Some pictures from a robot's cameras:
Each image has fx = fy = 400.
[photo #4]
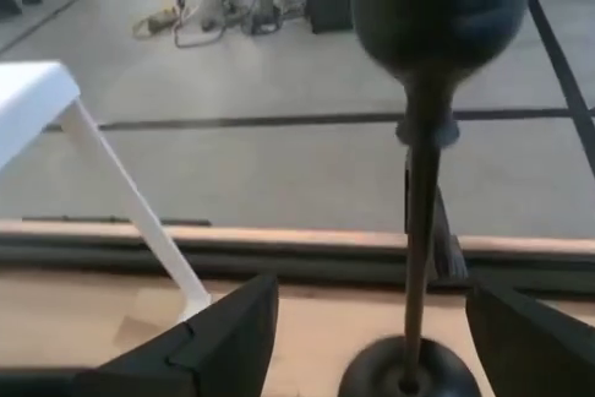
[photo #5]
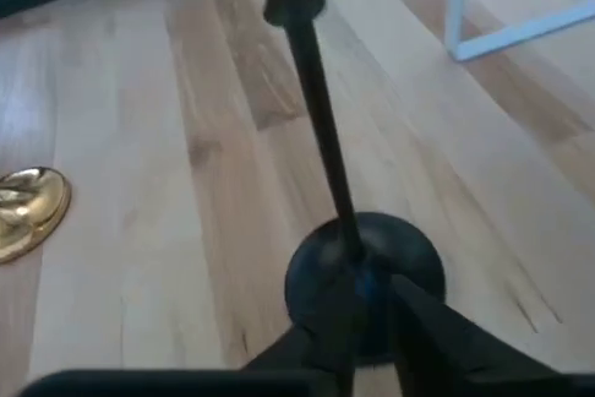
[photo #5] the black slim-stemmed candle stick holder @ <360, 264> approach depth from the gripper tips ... 4.6 centimeters
